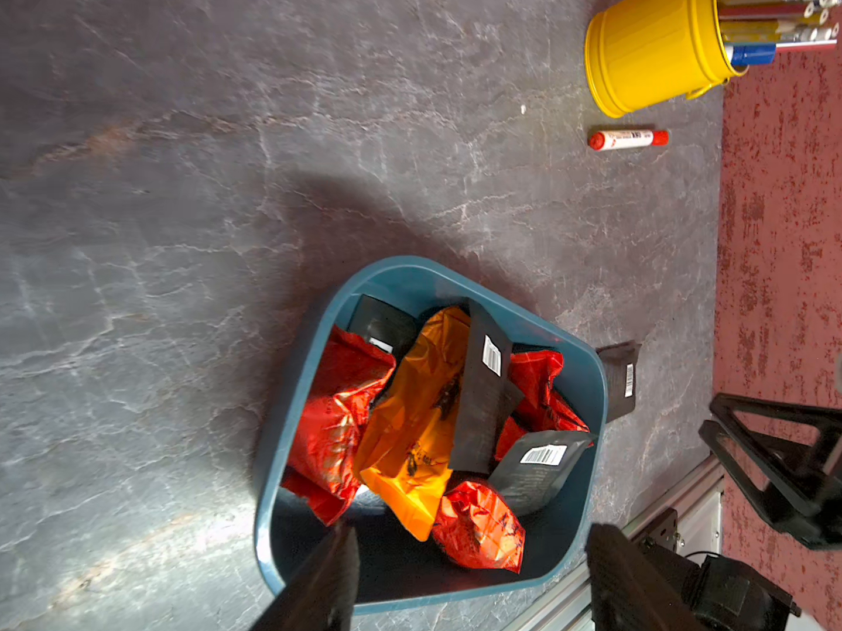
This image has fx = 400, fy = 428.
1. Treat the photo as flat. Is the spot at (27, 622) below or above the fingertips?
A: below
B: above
A
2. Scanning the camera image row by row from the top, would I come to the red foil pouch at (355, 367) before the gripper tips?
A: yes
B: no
A
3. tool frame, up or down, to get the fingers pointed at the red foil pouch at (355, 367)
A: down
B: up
A
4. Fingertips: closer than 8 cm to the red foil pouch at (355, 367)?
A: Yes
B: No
B
